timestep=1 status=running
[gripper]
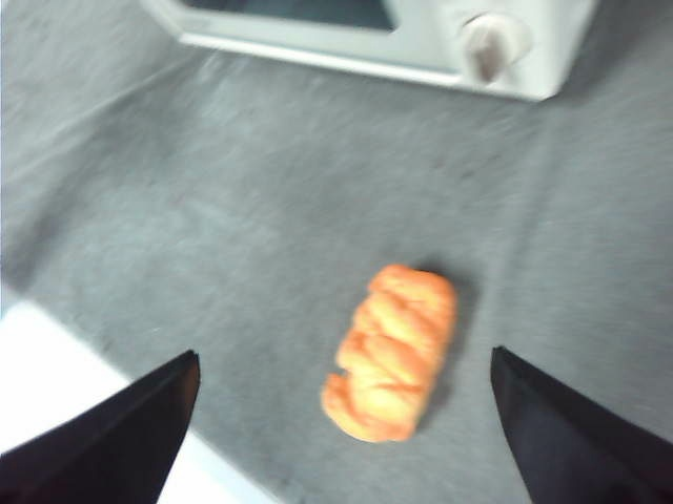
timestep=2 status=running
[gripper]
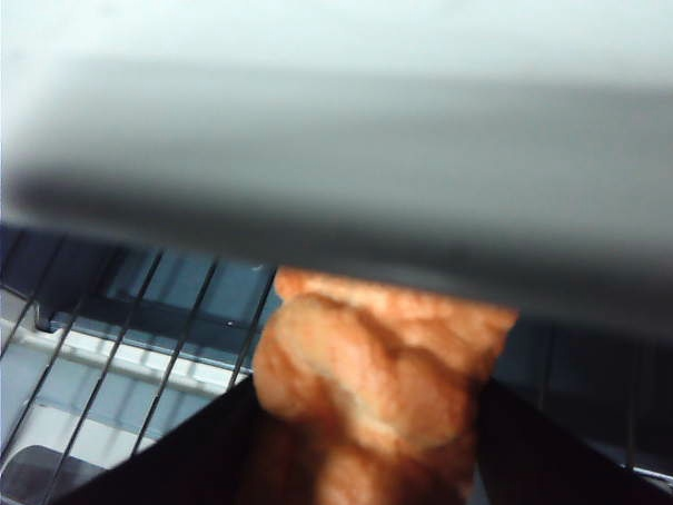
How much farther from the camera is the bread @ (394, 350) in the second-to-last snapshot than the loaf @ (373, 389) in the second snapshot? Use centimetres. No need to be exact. 19 cm
